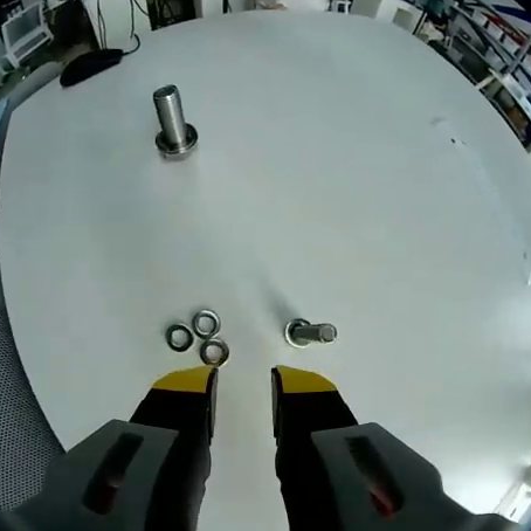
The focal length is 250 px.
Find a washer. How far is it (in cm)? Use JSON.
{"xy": [207, 314], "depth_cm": 16.7}
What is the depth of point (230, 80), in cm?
24.2
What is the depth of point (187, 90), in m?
0.24
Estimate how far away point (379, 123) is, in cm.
23.0
